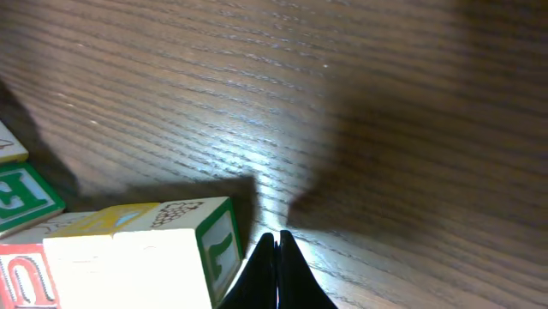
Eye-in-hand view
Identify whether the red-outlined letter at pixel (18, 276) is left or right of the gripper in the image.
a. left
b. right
a

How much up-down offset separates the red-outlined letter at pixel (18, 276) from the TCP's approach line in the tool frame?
Down 0.015 m

